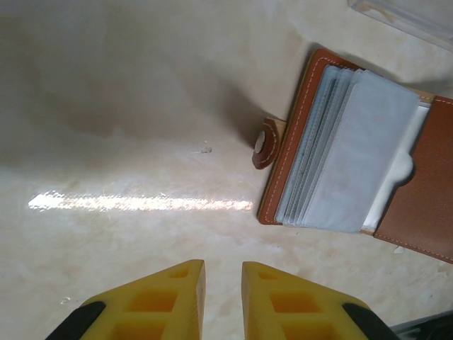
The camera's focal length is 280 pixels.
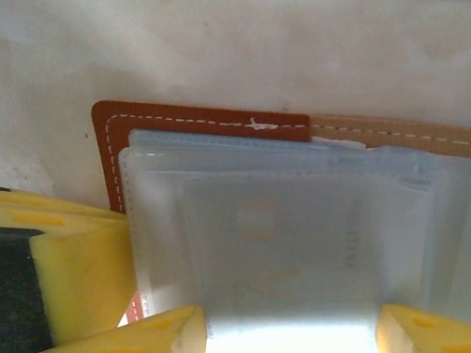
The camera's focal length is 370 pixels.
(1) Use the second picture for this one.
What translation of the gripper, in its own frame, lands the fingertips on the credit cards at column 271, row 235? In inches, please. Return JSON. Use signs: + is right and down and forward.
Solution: {"right_in": -0.2, "down_in": -0.9, "forward_in": 0.2}
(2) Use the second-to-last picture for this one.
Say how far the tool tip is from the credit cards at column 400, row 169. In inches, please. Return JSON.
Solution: {"result_in": 6.3}
